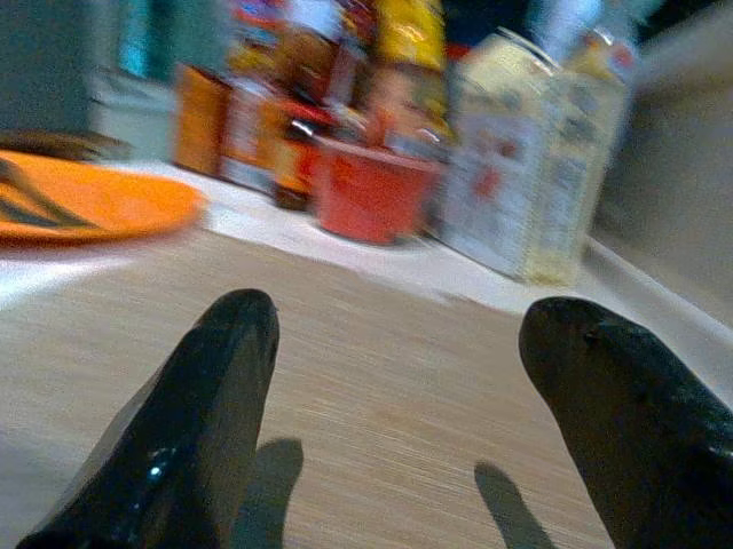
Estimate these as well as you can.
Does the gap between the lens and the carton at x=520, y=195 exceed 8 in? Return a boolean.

true

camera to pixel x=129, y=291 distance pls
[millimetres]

about 231 mm

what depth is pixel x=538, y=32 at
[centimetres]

about 61.0 cm

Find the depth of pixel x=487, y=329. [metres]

about 0.293 m

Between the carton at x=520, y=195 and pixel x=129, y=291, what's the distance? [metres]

about 0.327 m

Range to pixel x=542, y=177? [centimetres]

about 39.6 cm

